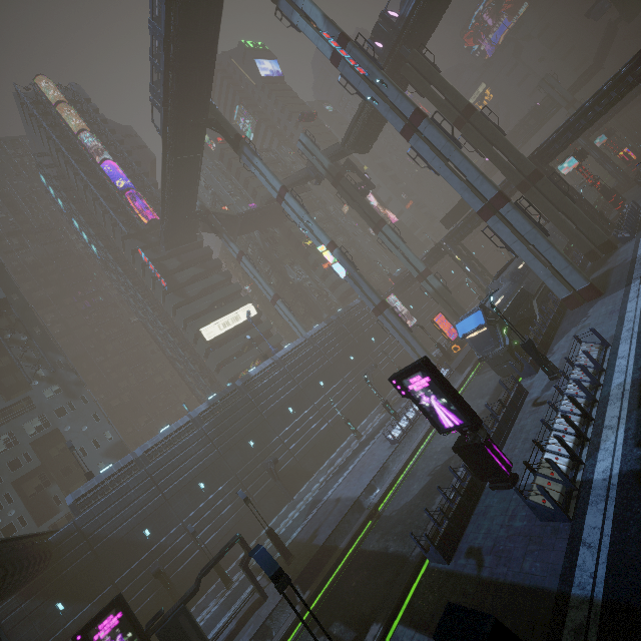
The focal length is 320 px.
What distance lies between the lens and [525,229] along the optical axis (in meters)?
23.3

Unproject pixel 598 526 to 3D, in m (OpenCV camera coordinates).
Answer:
(7.80, 5.78, 9.00)

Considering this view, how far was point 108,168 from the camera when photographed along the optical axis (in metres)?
59.4

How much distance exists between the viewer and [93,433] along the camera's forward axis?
136 ft

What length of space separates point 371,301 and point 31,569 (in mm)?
34568

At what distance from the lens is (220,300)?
56.2 m

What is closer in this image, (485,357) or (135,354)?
(485,357)

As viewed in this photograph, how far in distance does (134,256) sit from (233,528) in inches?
1733

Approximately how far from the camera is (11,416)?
39719mm

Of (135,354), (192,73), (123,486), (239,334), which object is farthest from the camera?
(135,354)

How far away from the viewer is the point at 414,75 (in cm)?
3291

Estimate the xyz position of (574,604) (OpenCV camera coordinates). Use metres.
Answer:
(6.19, 6.92, 7.81)

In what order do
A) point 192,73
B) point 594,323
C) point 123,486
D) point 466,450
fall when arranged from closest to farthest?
point 466,450, point 594,323, point 123,486, point 192,73

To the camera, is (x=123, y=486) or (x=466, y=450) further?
(x=123, y=486)

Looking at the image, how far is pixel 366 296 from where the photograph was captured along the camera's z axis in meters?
36.8

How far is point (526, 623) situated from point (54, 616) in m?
32.9

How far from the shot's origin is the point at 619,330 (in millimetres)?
16969

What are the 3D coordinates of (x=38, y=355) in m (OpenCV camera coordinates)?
(-37.94, 4.65, 43.12)

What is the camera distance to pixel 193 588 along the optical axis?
1808 centimetres

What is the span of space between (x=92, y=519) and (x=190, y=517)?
310 inches

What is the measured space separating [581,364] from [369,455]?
19.0 metres

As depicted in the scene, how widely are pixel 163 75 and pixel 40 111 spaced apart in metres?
44.8

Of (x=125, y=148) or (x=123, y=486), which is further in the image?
(x=125, y=148)
